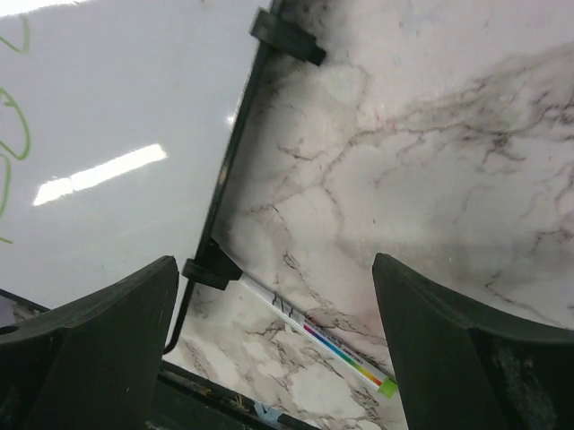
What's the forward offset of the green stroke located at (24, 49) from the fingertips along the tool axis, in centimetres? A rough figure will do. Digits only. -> 12
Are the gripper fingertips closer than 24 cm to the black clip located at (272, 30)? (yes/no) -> Yes.
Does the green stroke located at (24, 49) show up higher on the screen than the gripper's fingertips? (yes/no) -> Yes.
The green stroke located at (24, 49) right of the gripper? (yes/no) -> No.
